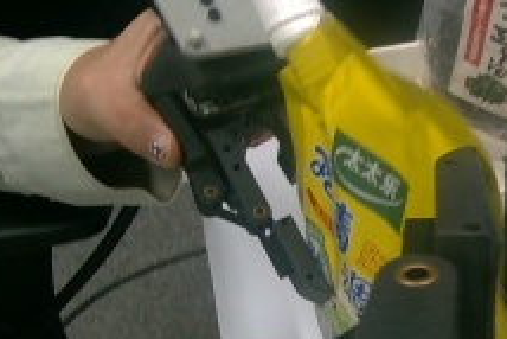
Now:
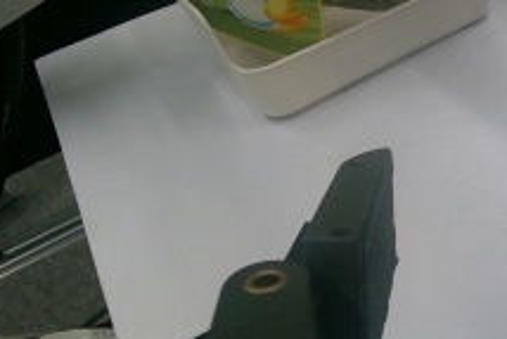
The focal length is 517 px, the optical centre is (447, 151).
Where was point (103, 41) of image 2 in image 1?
hidden
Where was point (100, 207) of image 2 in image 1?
[233, 293]
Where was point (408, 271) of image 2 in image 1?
out of view
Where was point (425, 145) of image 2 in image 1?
out of view
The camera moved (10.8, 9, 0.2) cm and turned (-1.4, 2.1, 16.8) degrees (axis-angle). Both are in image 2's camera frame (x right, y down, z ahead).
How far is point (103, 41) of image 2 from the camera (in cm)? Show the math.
In image 1: hidden, so can't triangulate
Depth ≈ 51.1 cm
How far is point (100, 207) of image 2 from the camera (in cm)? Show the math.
In image 1: (233, 293)
Lens distortion: small
With the camera's turn undone = (233, 293) rotated by (1.4, -2.1, -16.8) degrees = (262, 340)
Disparity in x = 262 - 100 = 162 px
Pixels from centre = 262 - 447 = -185 px
Depth = (focal length × move right - pixels from centre × move ahead) / disparity = (517 × 10.8 - (-185) × 0.2) / 162 = (5583.6 - (-37)) / 162 = 5620.6 / 162 = 34.7 cm
